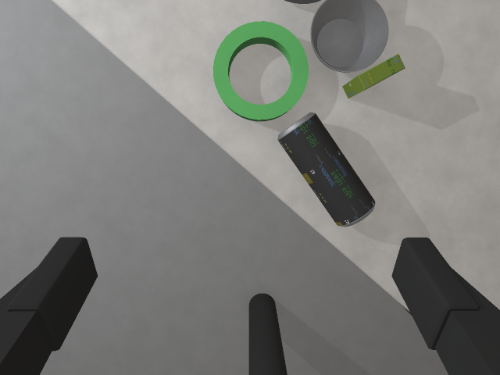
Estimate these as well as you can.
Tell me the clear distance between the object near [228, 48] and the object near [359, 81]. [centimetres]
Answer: 5
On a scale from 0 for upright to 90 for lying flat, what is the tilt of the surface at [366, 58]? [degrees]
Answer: 21
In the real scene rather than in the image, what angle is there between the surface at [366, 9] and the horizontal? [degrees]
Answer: 71
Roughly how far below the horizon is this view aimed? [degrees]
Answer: 84
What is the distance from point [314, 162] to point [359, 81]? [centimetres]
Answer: 10
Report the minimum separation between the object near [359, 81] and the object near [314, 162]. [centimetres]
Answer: 5
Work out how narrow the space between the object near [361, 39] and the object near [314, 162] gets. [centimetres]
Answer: 5
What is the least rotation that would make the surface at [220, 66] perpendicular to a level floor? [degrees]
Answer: 90
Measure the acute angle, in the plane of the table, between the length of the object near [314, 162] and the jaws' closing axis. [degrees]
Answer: 54
